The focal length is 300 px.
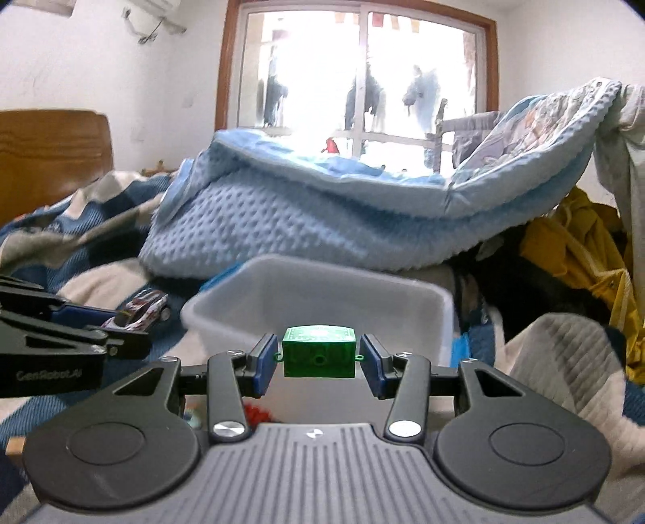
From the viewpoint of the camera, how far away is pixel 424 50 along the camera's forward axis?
81.18 inches

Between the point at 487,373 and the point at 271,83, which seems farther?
the point at 271,83

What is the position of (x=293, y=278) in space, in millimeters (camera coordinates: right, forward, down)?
(-35, 423, 12)

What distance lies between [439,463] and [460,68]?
312.3 cm

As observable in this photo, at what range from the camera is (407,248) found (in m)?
0.452

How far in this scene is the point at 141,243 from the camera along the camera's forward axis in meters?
0.636

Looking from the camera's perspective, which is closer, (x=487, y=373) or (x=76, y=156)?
(x=487, y=373)

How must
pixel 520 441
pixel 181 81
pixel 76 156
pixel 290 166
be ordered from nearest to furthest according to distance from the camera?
pixel 520 441
pixel 290 166
pixel 76 156
pixel 181 81

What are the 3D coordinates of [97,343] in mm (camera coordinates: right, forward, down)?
(-106, 113, 35)

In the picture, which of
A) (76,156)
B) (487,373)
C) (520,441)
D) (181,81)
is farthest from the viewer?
(181,81)

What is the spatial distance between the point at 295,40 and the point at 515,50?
1949mm

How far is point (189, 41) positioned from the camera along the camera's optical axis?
181.5cm

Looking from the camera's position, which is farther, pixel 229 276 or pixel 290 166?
pixel 290 166

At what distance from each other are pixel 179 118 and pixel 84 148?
1032 millimetres

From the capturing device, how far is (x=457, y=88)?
88.32 inches

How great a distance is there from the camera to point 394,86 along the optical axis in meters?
2.297

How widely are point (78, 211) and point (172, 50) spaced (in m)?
2.198

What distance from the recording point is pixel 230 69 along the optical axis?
200.6 cm

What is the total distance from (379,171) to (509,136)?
1.437ft

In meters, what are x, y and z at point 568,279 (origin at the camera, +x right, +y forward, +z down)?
(0.390, 0.348, 0.014)

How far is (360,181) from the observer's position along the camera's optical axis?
0.444 meters

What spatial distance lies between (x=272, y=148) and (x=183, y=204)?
20.0 centimetres

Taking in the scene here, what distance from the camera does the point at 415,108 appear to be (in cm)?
242.0
